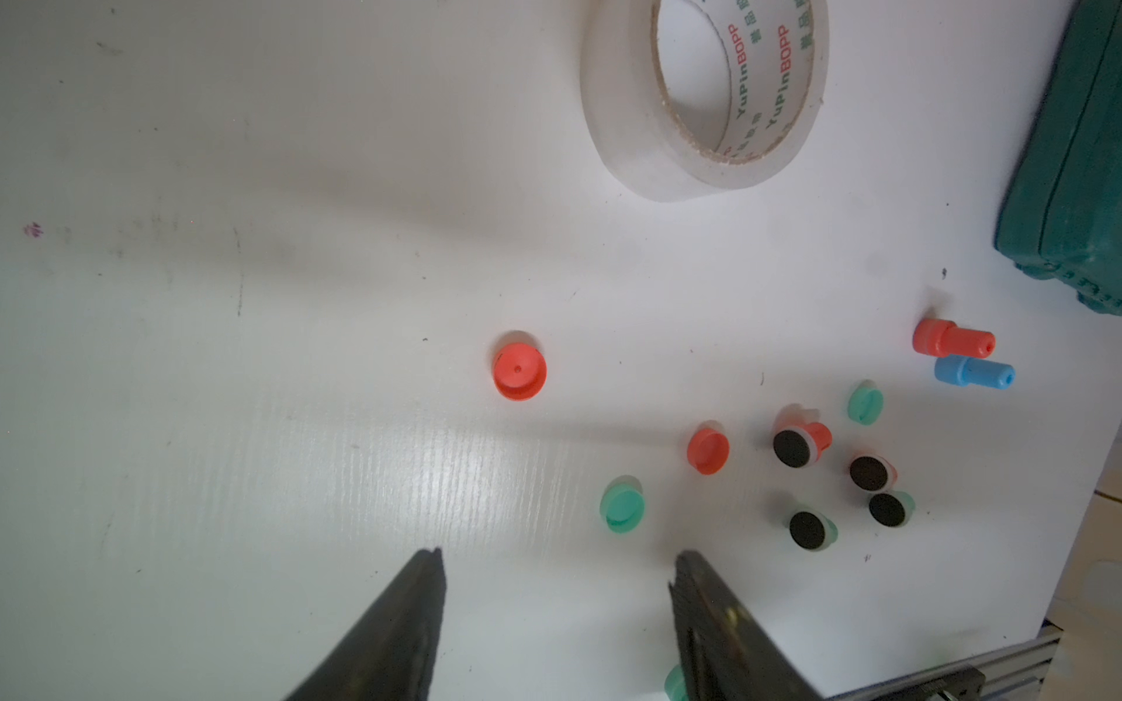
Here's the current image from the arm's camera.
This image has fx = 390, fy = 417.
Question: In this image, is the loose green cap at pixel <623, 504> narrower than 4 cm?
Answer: Yes

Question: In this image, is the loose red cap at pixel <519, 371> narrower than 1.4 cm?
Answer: No

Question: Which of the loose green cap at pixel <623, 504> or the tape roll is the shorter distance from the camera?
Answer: The tape roll is closer.

